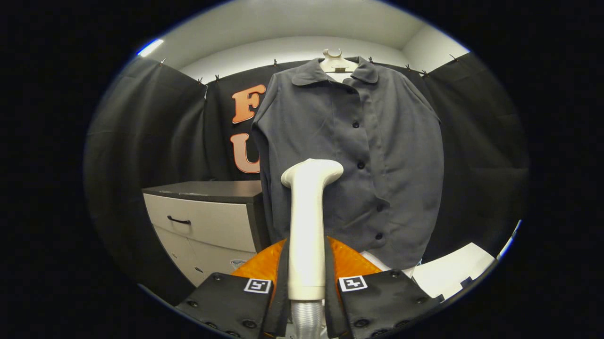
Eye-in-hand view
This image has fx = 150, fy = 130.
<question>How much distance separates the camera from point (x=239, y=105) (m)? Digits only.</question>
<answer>0.987</answer>
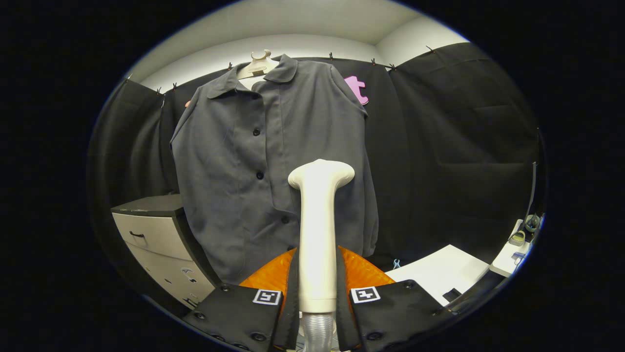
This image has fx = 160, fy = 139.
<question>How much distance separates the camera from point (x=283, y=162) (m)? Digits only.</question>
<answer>0.287</answer>
